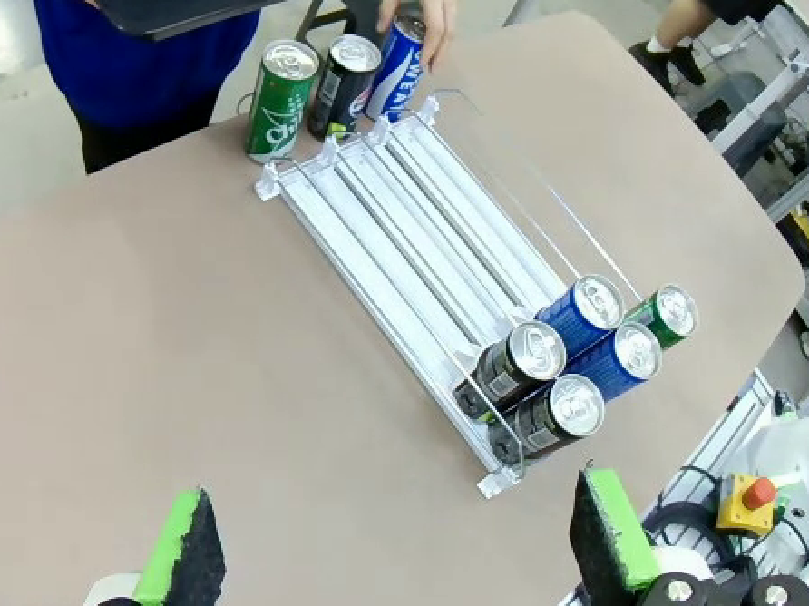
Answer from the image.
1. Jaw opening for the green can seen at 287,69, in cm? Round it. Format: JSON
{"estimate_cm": 5}
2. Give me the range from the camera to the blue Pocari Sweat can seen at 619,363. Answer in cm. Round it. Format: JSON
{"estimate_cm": 51}
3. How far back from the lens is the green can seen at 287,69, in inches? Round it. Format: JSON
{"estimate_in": 22}
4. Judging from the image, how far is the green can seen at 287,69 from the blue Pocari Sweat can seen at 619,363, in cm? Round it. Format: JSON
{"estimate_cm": 38}
